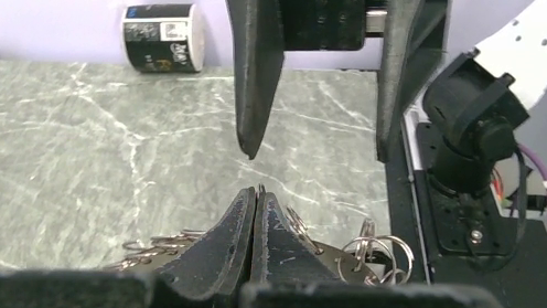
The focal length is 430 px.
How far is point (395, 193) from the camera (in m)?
0.50
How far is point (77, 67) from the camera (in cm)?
71.7
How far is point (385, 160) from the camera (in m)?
0.15
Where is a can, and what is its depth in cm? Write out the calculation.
Pixel: (163, 34)
Opposite edges: (124, 38), (203, 38)
Apparent size = 203 - 124 = 79 px
Real size ~ 11.7 cm
Depth = focal length * real size / apparent size = 430 * 11.7 / 79 = 63.7 cm
